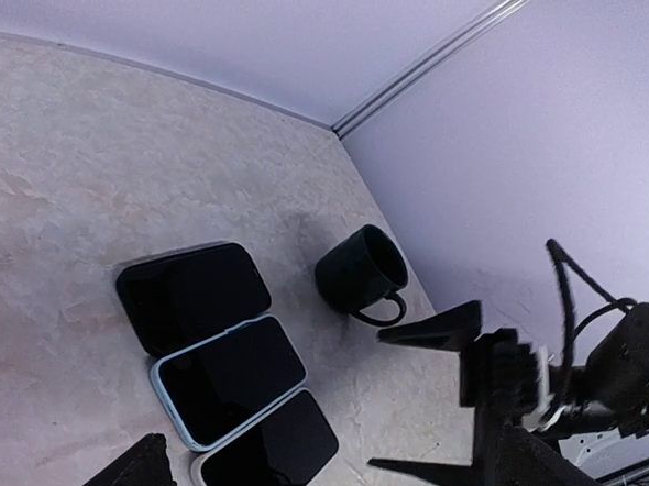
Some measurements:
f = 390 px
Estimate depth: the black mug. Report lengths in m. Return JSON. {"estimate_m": 0.440}
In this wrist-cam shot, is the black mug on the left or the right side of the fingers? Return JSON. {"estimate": "right"}
